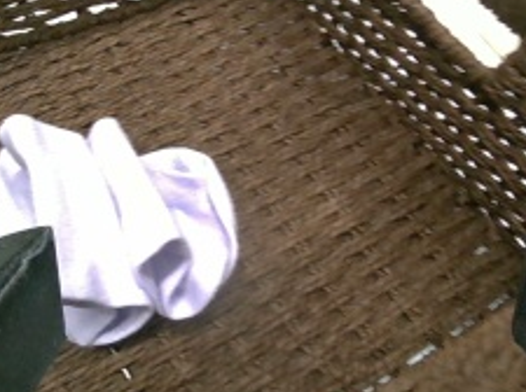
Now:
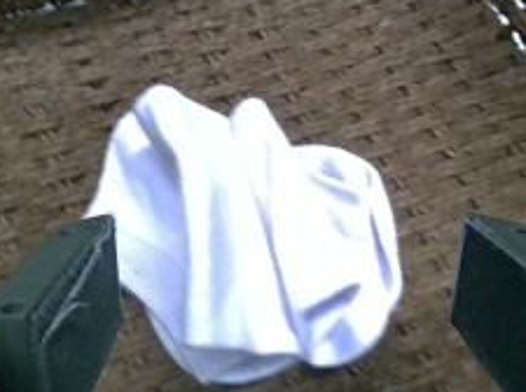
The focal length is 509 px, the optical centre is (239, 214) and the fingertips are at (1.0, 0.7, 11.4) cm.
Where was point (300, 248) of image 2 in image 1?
[137, 222]
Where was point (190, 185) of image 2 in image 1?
[38, 184]
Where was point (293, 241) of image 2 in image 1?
[135, 221]
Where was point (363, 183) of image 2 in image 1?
[203, 171]
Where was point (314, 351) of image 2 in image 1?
[169, 306]
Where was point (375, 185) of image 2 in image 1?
[211, 171]
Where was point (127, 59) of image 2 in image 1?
[10, 104]
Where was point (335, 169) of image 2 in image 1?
[182, 164]
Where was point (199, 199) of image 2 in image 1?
[45, 194]
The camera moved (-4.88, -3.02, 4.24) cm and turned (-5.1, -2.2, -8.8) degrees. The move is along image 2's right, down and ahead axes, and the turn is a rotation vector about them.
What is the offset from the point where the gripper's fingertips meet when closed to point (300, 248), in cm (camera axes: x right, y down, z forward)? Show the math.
Same point in image 1: (137, 222)
Lens distortion: small
Corrected for the turn = (137, 222) rotated by (5.1, 2.2, 8.8) degrees = (160, 163)
Shift in x = 160 - 300 = -140 px
Pixels from centre = 160 - 239 = -79 px
Depth = (focal length * move right - pixels from centre * move ahead) / shift = (509 * (-4.88) - (-79) * 4.24) / (-140) = (-2483.92 - (-334.96)) / (-140) = -2148.96 / (-140) = 15.3 cm
Right of the camera = (x - centre x) * depth / focal length = (300 - 239) * 15.3 / 509 = 1.8 cm
Down from the camera = (y - centre y) * depth / focal length = (248 - 214) * 15.3 / 509 = 1.0 cm
Offset = (right, down, depth) - fingertips = (1.8, 1.0, 15.3) - (1.0, 0.7, 11.4) = (0.8, 0.3, 3.9) cm
Is that point where the fingertips would close? no
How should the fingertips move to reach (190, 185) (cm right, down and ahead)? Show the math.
Same point in image 1: (38, 184)
Lens distortion: small
Corrected for the turn = (38, 184) rotated by (5.1, 2.2, 8.8) degrees = (68, 110)
Shift in x = 68 - 190 = -122 px
Pixels from centre = 68 - 239 = -171 px
Depth = (focal length * move right - pixels from centre * move ahead) / shift = (509 * (-4.88) - (-171) * 4.24) / (-122) = (-2483.92 - (-725.04)) / (-122) = -1758.88 / (-122) = 14.4 cm
Right of the camera = (x - centre x) * depth / focal length = (190 - 239) * 14.4 / 509 = -1.4 cm
Down from the camera = (y - centre y) * depth / focal length = (185 - 214) * 14.4 / 509 = -0.8 cm
Offset = (right, down, depth) - fingertips = (-1.4, -0.8, 14.4) - (1.0, 0.7, 11.4) = (-2.4, -1.5, 3.0) cm
Is that point where the fingertips would close? no
